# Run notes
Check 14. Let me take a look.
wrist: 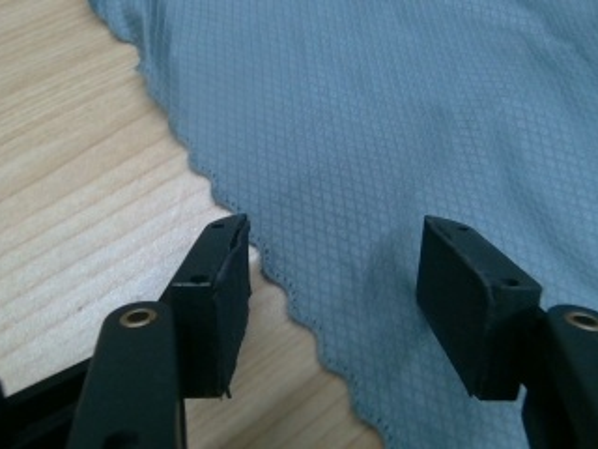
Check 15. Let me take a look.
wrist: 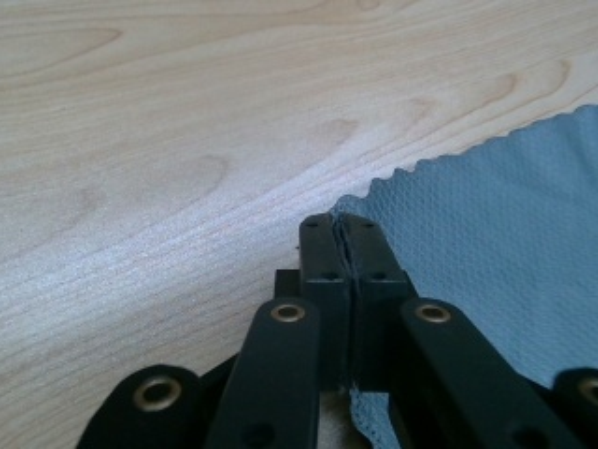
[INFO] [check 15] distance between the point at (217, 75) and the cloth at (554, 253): 13.9 centimetres.
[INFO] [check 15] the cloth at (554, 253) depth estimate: 14.7 centimetres.
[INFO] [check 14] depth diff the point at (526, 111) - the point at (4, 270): 2.4 centimetres.
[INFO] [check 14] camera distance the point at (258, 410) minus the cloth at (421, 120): -3.6 centimetres.
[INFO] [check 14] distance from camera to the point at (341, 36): 14.8 centimetres.
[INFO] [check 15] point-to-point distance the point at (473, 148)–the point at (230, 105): 9.4 centimetres.
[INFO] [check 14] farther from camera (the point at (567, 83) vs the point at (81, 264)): The point at (567, 83).
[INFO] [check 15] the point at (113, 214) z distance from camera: 12.2 centimetres.
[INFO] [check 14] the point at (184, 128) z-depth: 13.1 centimetres.
